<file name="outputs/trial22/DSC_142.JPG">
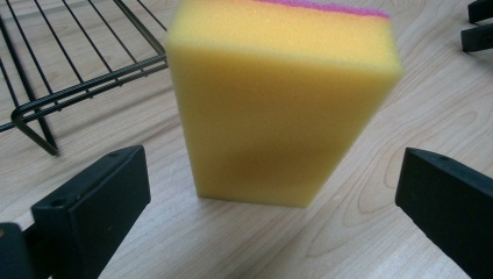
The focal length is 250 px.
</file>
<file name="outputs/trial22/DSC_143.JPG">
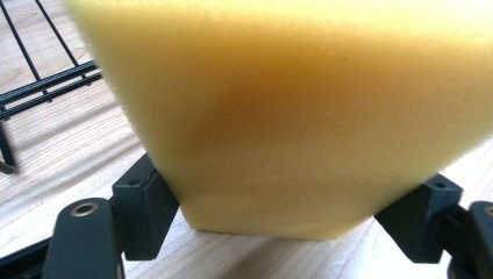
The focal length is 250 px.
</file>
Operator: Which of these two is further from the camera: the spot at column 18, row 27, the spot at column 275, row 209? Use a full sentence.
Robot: Depth comparison of the spot at column 18, row 27 and the spot at column 275, row 209: the farther is the spot at column 18, row 27.
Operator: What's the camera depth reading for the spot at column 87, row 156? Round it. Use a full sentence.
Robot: The range from the camera to the spot at column 87, row 156 is 0.14 m.
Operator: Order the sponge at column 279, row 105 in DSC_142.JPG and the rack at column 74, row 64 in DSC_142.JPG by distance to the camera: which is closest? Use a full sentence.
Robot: Of the two, the sponge at column 279, row 105 in DSC_142.JPG and the rack at column 74, row 64 in DSC_142.JPG, the one nearest the camera is the sponge.
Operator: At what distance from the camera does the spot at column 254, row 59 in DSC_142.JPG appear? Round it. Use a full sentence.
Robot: Relative to the camera, the spot at column 254, row 59 in DSC_142.JPG sits at a depth of 0.07 m.
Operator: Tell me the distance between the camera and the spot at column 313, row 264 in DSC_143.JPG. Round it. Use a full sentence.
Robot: The camera depth at the spot at column 313, row 264 in DSC_143.JPG is 0.12 m.
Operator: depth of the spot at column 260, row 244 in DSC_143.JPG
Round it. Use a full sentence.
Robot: The spot at column 260, row 244 in DSC_143.JPG is at a depth of 0.12 m.
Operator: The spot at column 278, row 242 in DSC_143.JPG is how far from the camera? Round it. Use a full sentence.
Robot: The z-distance from the camera to the spot at column 278, row 242 in DSC_143.JPG is 0.12 m.
